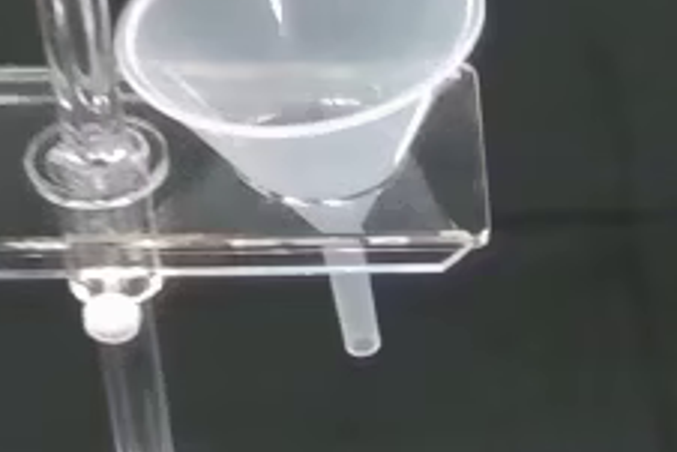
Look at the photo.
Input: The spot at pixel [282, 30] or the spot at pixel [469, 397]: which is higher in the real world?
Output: the spot at pixel [282, 30]
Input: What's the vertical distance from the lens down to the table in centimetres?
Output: about 47.3 cm
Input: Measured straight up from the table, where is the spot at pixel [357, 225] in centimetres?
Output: about 18.4 cm
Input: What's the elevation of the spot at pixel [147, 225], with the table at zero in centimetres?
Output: about 18.2 cm
